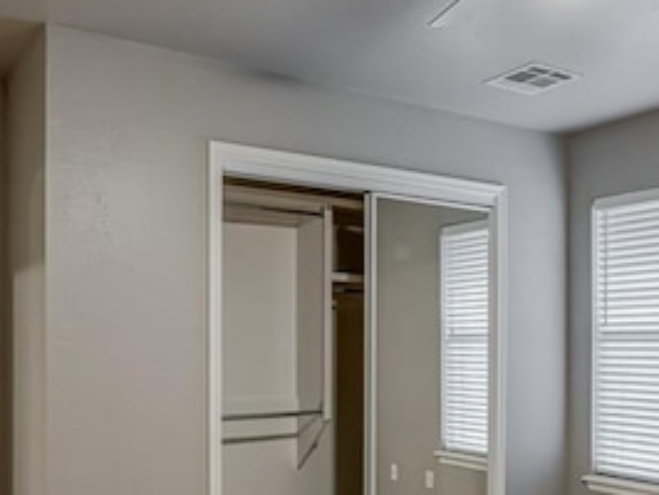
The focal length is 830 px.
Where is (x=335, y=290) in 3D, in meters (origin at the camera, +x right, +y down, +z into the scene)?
(0.03, 0.24, 4.36)

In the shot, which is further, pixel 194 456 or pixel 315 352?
pixel 315 352

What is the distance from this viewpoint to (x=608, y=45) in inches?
135

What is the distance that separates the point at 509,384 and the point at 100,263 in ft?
7.44

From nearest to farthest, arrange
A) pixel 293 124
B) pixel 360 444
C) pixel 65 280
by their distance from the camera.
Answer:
1. pixel 65 280
2. pixel 293 124
3. pixel 360 444

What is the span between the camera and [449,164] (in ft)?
14.3

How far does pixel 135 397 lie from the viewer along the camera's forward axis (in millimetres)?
3259

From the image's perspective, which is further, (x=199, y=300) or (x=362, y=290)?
(x=362, y=290)

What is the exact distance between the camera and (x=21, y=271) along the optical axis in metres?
3.54

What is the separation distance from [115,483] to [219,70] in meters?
1.76

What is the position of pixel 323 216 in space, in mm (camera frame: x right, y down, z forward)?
(-32, -146, 4392)

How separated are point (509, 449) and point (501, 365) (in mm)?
458

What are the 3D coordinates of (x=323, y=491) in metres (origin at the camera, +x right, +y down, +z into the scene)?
(-0.03, 1.34, 4.43)

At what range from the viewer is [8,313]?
3728mm

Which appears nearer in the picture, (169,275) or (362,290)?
(169,275)

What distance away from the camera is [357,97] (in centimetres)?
405

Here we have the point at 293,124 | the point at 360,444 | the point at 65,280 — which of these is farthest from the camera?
the point at 360,444

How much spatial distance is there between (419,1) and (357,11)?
23cm

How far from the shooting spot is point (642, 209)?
14.4 ft

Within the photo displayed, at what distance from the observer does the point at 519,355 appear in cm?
445

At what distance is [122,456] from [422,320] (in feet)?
5.55

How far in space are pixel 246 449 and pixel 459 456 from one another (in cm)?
112

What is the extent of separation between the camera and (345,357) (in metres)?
4.45
